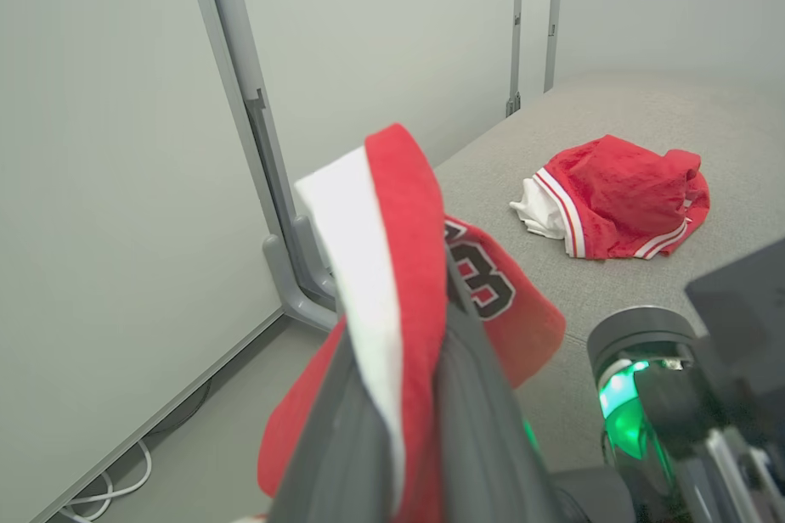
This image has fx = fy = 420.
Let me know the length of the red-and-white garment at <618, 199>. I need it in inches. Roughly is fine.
9 inches
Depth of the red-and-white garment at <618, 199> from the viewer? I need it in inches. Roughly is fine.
18 inches
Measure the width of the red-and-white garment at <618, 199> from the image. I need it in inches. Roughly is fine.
6 inches
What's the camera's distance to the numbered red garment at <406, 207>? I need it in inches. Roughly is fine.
3 inches
